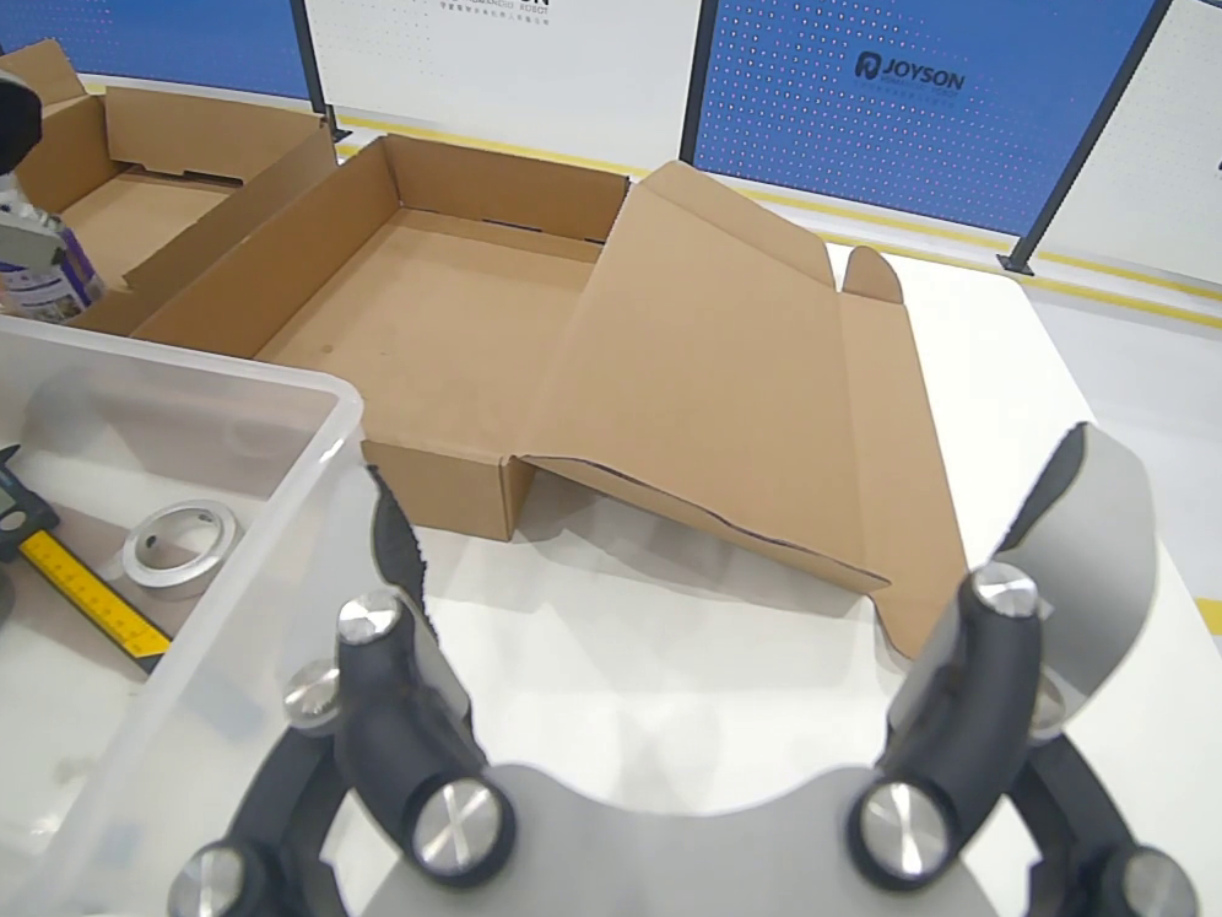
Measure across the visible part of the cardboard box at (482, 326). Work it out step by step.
Actual size ≈ 47.9 cm
Edge pixels: (225, 258), (938, 447)
Size in the image = √((938 − 225)² + (447 − 258)²) = 738 px
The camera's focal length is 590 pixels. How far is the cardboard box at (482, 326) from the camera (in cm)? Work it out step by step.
Distance = focal length × actual size ÷ size in the image = 590 × 47.9 ÷ 738 = 38.3 cm
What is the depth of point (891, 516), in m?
0.363
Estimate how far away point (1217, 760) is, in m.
0.288
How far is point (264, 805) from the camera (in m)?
0.070
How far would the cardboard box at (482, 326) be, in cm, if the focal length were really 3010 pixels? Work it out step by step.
Distance = focal length × actual size ÷ size in the image = 3010 × 47.9 ÷ 738 = 195.4 cm
